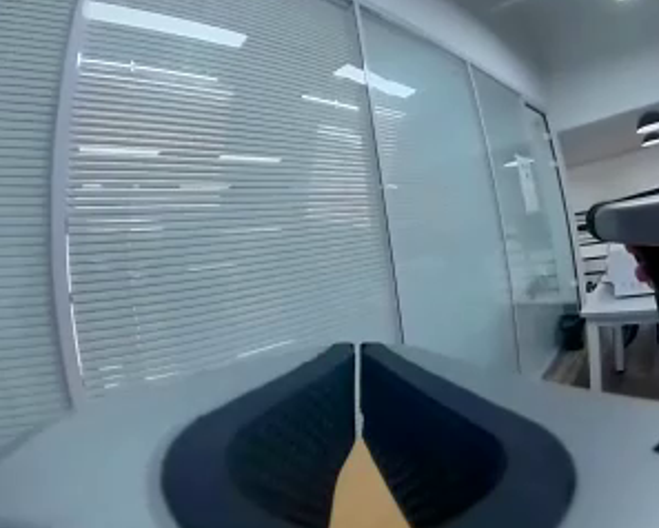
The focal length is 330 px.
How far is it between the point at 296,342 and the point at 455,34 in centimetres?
214.1

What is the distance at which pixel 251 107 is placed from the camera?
96.8 cm

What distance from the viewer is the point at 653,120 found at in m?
3.070

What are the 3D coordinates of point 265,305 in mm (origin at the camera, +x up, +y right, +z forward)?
(-124, -190, 1009)

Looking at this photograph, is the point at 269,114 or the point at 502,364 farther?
the point at 502,364

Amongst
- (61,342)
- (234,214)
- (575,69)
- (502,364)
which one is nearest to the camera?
(61,342)

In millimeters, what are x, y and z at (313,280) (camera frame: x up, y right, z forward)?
(-55, -51, 1113)

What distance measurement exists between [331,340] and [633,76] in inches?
151.28

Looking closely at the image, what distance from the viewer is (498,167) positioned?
2.009m

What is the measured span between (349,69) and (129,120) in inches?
34.82

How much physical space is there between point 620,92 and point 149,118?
4.055 meters

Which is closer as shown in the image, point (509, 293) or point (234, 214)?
point (234, 214)

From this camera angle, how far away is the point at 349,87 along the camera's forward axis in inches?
47.85

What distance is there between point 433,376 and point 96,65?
103.1 cm

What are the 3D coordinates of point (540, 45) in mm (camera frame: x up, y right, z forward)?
(2343, 2387, 2782)

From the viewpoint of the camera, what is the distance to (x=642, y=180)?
15.200 feet

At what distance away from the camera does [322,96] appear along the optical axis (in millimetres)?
1135

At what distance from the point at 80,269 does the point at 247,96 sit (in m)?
0.689

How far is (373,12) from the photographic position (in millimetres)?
1297

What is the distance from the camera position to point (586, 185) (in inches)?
211.76

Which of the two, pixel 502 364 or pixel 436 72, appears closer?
pixel 436 72

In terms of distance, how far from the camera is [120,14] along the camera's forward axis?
2.293 feet

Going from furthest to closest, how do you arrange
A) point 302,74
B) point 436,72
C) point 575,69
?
point 575,69, point 436,72, point 302,74
